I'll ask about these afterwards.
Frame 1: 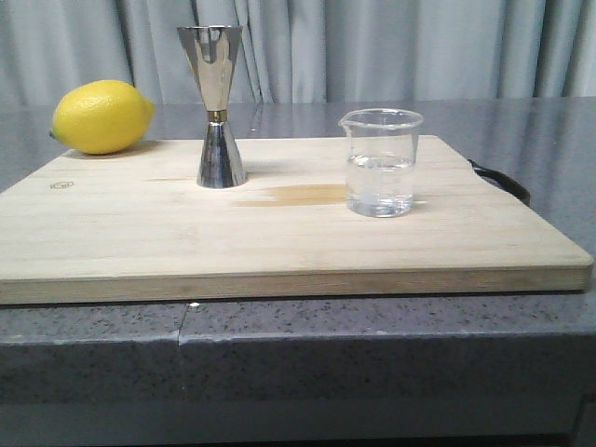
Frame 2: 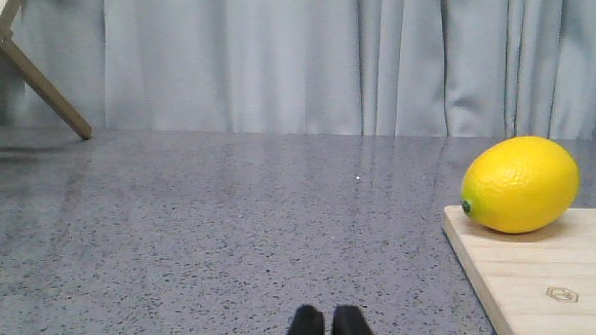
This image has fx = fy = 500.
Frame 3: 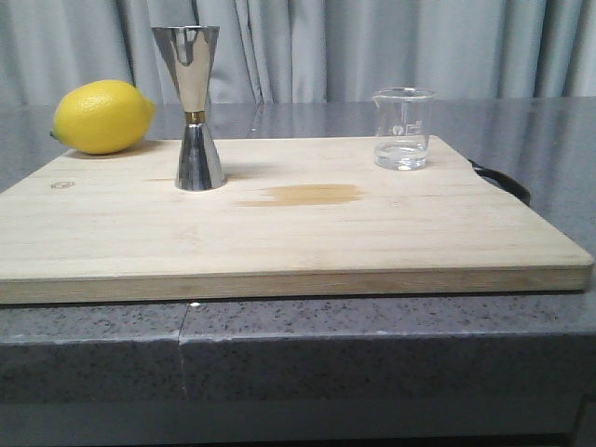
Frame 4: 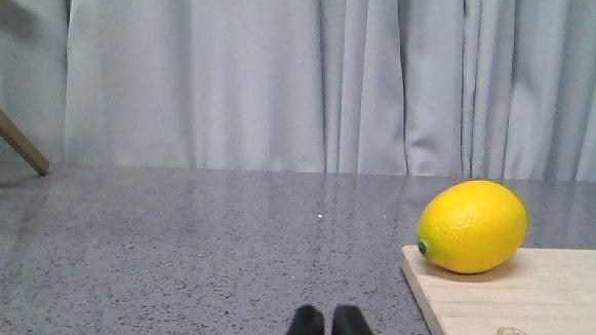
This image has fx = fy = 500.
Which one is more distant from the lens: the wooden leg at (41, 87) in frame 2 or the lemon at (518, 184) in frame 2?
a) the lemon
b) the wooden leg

b

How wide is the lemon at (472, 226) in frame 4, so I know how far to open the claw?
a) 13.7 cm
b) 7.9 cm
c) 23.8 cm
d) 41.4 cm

b

